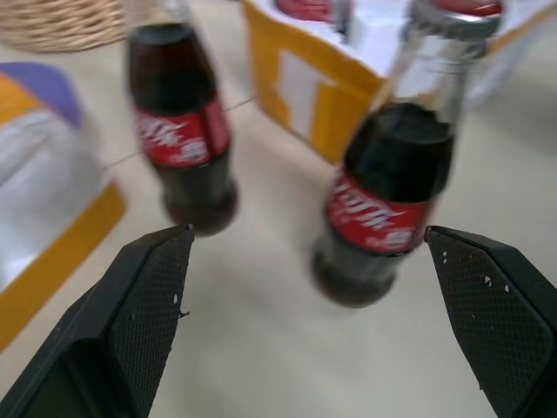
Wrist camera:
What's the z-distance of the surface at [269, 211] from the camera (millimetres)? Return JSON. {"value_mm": 257}
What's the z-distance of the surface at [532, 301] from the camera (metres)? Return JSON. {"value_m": 0.062}
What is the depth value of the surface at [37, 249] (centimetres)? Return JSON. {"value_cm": 20.4}
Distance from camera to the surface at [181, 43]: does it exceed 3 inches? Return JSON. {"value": true}
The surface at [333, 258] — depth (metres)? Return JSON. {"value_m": 0.196}
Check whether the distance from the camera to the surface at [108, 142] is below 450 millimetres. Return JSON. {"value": true}
